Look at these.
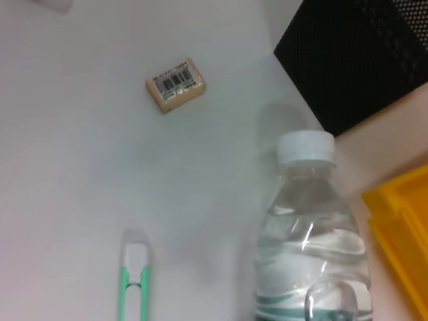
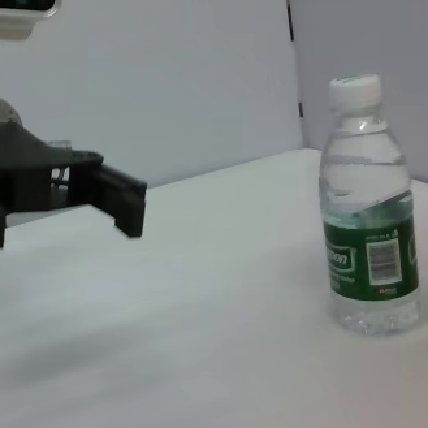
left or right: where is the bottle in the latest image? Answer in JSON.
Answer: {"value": "right"}
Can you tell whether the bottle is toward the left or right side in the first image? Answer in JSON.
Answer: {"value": "right"}
